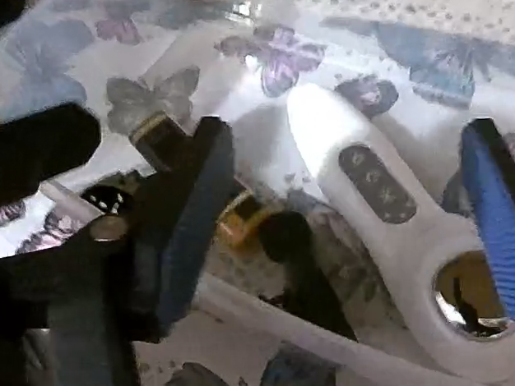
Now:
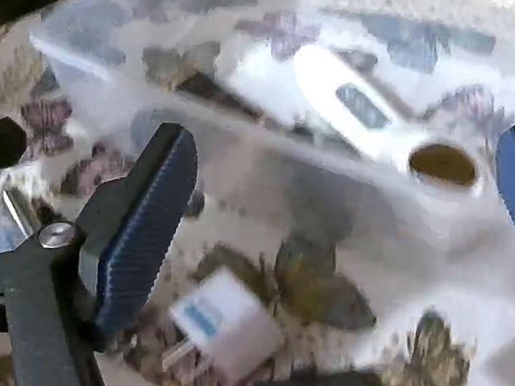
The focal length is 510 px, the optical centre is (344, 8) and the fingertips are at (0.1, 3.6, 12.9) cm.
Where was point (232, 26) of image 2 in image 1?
[215, 47]
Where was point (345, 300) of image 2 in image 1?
out of view
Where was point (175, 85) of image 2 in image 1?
[140, 136]
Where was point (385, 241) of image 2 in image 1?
[398, 368]
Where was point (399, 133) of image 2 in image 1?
[424, 227]
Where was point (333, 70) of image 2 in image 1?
[338, 120]
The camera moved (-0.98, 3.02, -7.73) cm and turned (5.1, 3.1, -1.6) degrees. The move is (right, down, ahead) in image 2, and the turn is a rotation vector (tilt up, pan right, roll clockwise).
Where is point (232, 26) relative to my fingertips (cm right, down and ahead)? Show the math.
Match in image 1: (215, 47)
Lens distortion: small
Corrected for the turn = (215, 47) rotated by (-5.1, -3.1, 1.6) degrees = (182, 90)
Parallax in y = 90 - 26 = 64 px
Pixels from centre = 90 - 8 = 82 px
Depth = (focal length · move down - pixels from centre · move ahead) / parallax = (510 · 3.02 - 82 · (-7.73)) / 64 = (1540.2 - (-633.86)) / 64 = 2174.06 / 64 = 34.0 cm
Right of the camera ≈ -7.6 cm
Down from the camera ≈ 1.3 cm
Offset = (right, down, depth) - fingertips = (-7.6, 1.3, 34.0) - (0.1, 3.6, 12.9) = (-7.7, -2.3, 21.1) cm
Is that point where the fingertips would close? no
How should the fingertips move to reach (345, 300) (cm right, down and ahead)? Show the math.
Match in image 1: out of view, so can't triangulate
Depth by eye ≈ 18.5 cm
Right of the camera ≈ 0.0 cm
Down from the camera ≈ 12.1 cm
Offset = (right, down, depth) - fingertips = (0.0, 12.1, 18.5) - (0.1, 3.6, 12.9) = (-0.1, 8.5, 5.6) cm
Is that point where the fingertips would close? no
